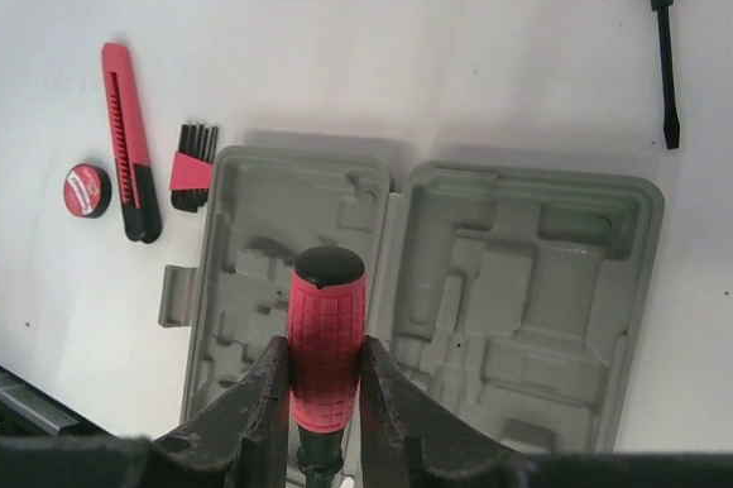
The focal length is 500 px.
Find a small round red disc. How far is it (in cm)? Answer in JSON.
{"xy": [89, 191], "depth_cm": 38.6}
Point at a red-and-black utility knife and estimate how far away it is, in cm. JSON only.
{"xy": [139, 200], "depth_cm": 35.8}
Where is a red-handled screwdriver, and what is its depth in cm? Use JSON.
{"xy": [326, 296], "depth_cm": 12.4}
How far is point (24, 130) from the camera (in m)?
0.435
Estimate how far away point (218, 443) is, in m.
0.074
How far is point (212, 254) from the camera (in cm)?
32.8
